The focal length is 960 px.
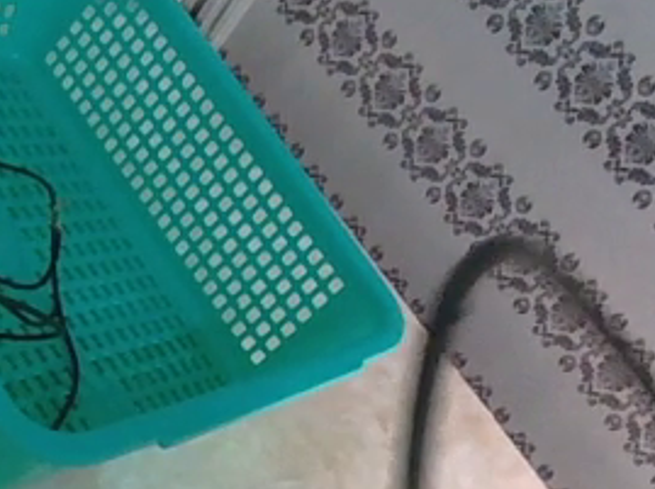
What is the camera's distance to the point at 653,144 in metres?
0.692

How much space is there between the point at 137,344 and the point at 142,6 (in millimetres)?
214

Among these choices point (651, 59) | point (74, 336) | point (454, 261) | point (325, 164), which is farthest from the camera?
point (325, 164)

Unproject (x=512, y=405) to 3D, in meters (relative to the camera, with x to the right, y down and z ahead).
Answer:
(0.155, 0.134, 0.787)

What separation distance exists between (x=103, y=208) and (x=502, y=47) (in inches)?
13.11

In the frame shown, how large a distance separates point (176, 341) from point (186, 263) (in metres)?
0.055

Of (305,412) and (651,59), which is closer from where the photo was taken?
(305,412)

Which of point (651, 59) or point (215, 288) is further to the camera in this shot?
point (651, 59)

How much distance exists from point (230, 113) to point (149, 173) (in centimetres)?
6.9

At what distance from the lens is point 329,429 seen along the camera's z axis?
1.985 ft

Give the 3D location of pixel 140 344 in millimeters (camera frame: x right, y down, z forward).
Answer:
(-105, 57, 553)

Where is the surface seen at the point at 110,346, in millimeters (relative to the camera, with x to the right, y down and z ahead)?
(-119, 57, 539)

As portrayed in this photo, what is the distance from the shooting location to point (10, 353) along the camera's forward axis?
1.631 ft

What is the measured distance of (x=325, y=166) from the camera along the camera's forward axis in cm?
86.8

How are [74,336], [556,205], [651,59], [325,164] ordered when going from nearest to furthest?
[74,336]
[651,59]
[556,205]
[325,164]

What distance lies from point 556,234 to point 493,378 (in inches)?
5.35

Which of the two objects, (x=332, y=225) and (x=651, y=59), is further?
(x=651, y=59)

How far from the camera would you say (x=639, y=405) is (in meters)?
0.722

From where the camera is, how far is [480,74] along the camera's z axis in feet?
2.517

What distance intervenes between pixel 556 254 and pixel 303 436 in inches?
10.91

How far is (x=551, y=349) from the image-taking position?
0.761 meters

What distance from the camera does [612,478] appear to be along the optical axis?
2.432 feet

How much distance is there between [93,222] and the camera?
1.967 feet
